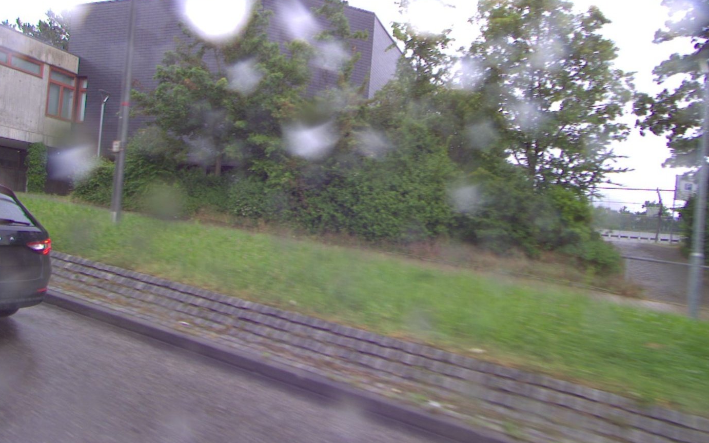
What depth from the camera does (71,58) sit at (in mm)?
26026

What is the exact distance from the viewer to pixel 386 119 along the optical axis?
641 inches

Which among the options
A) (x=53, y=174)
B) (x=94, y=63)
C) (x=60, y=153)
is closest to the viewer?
(x=94, y=63)

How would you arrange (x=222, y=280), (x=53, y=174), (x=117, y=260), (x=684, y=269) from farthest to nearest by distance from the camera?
1. (x=53, y=174)
2. (x=684, y=269)
3. (x=117, y=260)
4. (x=222, y=280)

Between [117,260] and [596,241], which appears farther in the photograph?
[596,241]

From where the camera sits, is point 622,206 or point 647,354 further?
point 622,206

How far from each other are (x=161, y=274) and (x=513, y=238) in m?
10.2

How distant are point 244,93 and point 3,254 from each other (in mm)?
12335

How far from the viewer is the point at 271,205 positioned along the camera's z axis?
50.0 ft

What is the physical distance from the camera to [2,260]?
13.2 feet

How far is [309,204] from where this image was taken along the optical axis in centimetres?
1490

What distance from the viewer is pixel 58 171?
30.3m

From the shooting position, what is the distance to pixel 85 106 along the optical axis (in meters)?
26.1

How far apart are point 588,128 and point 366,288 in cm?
1484

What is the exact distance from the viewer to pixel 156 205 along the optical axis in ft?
53.8

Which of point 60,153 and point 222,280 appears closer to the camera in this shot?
point 222,280

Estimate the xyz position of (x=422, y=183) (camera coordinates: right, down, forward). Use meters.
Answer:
(1.97, -1.06, 14.76)

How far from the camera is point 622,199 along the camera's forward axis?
47146 mm

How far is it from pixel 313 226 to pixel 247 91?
16.0 ft

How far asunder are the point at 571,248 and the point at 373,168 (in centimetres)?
577

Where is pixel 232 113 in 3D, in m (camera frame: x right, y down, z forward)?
(-3.92, -3.33, 15.99)

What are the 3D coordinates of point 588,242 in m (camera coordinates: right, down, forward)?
(6.43, 0.55, 14.29)

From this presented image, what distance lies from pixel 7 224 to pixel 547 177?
47.7 feet
